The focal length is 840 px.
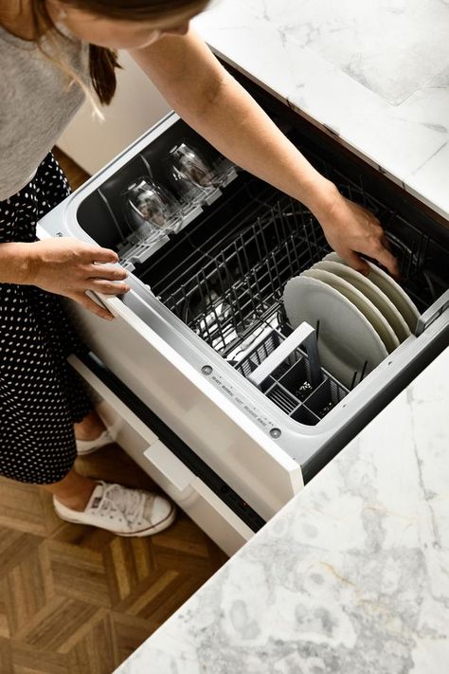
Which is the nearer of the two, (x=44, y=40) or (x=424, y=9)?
(x=44, y=40)

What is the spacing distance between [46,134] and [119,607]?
1.03 meters

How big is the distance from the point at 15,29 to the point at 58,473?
3.01 feet

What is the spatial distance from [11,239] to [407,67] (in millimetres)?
583

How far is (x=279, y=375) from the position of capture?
113cm

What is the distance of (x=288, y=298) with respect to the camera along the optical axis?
3.79 feet

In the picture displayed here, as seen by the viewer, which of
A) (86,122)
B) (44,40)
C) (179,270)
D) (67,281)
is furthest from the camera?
(86,122)

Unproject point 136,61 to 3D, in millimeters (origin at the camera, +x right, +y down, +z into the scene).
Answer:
(-112, -353, 1070)

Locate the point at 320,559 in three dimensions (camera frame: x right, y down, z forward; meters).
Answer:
(0.10, 0.23, 0.87)

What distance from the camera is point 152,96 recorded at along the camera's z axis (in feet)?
4.55

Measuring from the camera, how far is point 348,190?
121 cm

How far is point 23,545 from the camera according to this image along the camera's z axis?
5.67ft

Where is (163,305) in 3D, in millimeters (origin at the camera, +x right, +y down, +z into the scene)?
(-78, -40, 1074)

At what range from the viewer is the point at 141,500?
1.70 metres

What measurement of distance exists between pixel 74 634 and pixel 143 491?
1.00 feet

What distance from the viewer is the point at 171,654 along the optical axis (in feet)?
2.77

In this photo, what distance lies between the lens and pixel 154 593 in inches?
64.8

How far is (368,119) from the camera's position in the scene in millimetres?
1090

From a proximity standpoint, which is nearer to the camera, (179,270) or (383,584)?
(383,584)

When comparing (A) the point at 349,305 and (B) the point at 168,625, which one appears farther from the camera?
(A) the point at 349,305

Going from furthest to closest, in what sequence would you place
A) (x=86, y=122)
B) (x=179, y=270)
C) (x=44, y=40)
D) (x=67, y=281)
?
(x=86, y=122) → (x=179, y=270) → (x=67, y=281) → (x=44, y=40)

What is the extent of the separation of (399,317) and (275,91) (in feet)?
1.13

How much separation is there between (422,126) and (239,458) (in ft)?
1.60
